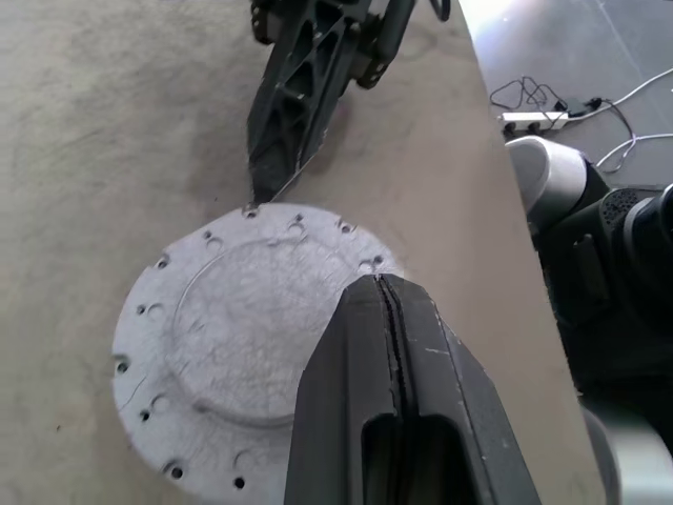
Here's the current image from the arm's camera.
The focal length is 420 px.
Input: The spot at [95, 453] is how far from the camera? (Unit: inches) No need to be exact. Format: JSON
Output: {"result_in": 5}
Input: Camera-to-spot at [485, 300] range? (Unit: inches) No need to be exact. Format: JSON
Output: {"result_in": 6}
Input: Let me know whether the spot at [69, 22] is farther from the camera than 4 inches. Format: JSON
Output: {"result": true}
